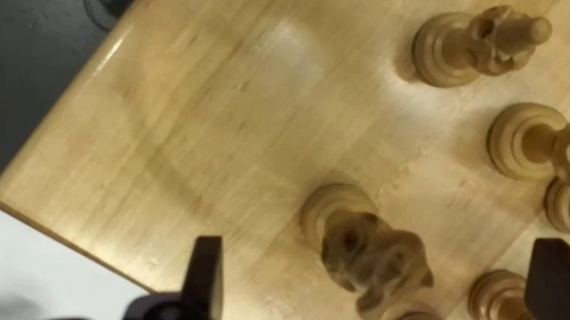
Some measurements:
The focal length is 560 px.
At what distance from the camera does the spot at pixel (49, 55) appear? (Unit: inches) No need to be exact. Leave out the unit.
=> 47
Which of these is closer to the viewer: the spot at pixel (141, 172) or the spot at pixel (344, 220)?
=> spot at pixel (344, 220)
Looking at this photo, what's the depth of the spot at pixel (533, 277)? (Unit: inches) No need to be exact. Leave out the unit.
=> 6
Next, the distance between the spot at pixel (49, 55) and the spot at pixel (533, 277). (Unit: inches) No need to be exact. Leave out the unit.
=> 48
